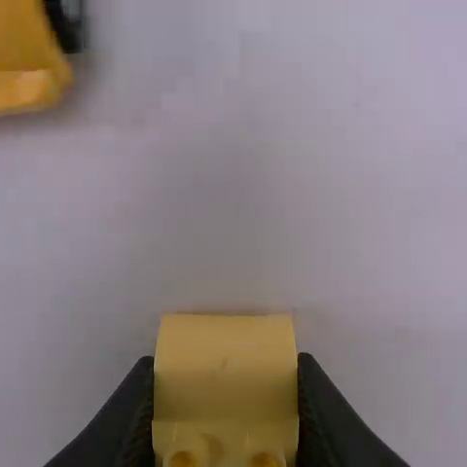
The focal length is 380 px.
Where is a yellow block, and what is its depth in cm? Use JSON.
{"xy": [225, 369], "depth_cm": 7.7}
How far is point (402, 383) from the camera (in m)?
0.110
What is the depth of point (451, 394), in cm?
11.3
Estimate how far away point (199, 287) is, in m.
0.097
